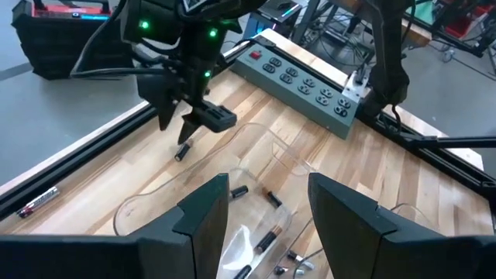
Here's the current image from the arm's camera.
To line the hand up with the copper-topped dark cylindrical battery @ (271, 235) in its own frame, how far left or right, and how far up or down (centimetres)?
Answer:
Right: 2.5 cm; down: 22.7 cm
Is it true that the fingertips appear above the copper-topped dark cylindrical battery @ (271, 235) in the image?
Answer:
Yes
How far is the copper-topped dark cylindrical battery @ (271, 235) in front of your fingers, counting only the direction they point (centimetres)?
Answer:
Roughly 23.3 cm
